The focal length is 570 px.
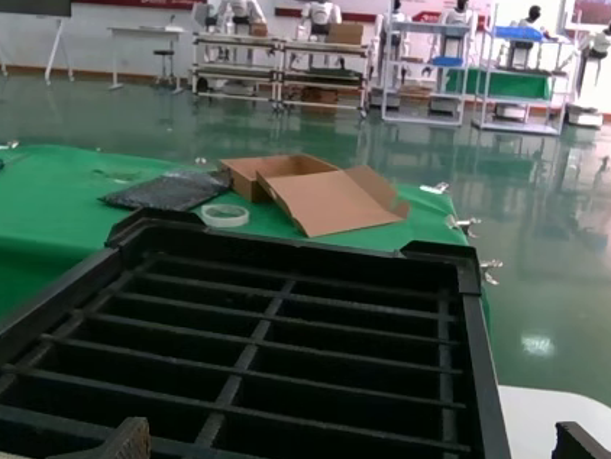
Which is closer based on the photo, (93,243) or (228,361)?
(228,361)

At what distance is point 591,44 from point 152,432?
21.910 ft

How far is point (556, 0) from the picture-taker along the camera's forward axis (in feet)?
20.51

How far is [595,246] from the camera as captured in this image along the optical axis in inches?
126.46

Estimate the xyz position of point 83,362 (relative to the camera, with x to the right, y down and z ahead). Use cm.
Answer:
(-15.6, 9.3, 40.7)

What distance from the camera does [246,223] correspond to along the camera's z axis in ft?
3.57

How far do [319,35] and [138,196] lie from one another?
5.82 m

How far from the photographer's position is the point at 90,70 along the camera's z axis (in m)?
7.17

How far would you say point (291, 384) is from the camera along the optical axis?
38.7cm

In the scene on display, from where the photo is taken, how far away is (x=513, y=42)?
5.86 m

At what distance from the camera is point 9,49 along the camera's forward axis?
7107 millimetres

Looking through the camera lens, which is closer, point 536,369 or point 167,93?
point 536,369

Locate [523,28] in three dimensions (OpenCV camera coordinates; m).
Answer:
(2.306, -2.129, 5.806)

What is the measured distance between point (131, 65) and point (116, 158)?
245.41 inches

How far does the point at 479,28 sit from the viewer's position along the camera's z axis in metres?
6.45

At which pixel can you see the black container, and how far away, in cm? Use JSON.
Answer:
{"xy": [287, 320], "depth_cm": 45.4}

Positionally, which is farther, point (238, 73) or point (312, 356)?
point (238, 73)

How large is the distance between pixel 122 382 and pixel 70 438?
7.7 cm
